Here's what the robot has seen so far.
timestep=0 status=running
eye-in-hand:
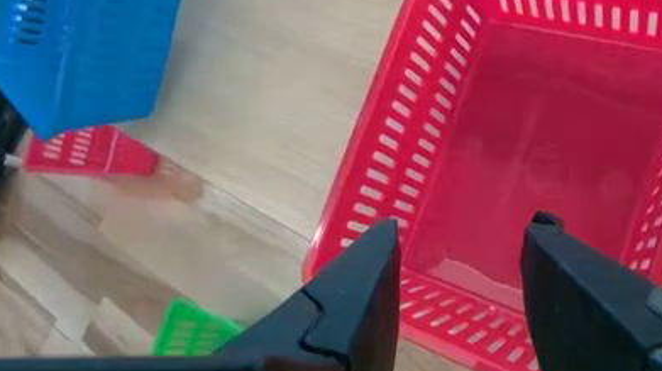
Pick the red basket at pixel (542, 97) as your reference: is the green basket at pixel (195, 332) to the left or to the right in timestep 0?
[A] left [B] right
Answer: A
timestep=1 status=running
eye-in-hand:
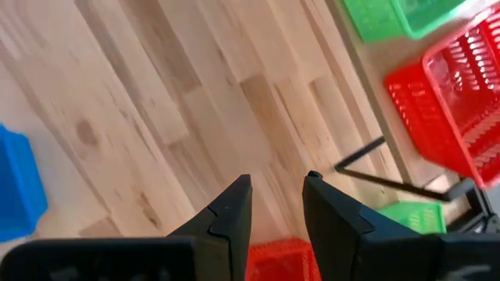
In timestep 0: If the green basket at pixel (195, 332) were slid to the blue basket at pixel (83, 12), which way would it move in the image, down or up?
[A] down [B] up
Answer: B
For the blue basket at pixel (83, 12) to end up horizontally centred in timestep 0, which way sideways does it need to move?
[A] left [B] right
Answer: B
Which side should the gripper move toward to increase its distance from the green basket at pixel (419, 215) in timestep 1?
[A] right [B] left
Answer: B
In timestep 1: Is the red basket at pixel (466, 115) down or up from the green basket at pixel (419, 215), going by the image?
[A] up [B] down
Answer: A
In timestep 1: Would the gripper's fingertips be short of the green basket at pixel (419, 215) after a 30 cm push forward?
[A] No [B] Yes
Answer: A
